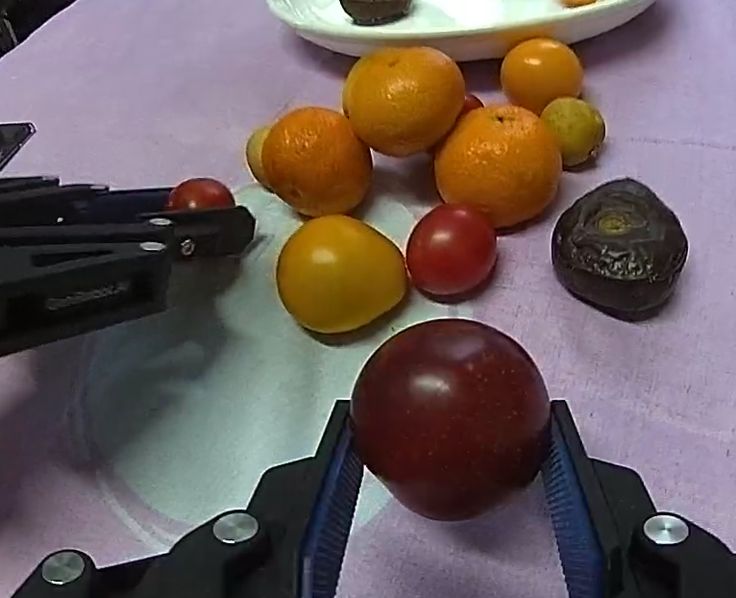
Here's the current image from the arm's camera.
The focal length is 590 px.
The point at 366,34 is at a depth of 10.1 in.
Going straight from the point at 216,561 to the point at 97,212 covers 6.9 in.
Straight-line distance, the point at 376,580 to the point at 66,326: 4.1 in.
The estimated depth of the point at 61,21 from the camera is 19.8 in.
